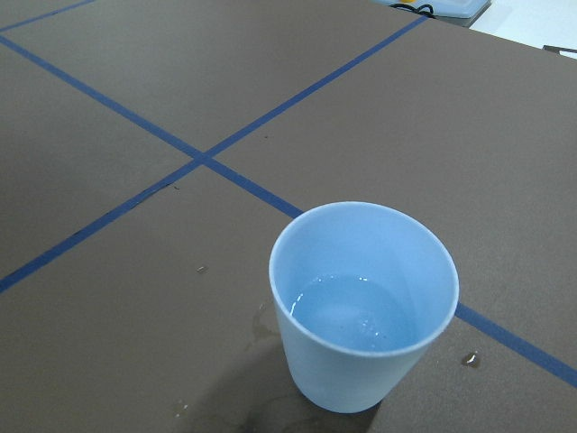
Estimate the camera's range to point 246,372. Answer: around 8.7 in
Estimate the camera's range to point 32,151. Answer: around 13.9 in
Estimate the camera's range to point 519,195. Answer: around 12.5 in
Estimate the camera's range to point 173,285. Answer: around 10.2 in
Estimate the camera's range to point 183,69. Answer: around 18.0 in
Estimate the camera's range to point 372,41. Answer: around 19.9 in
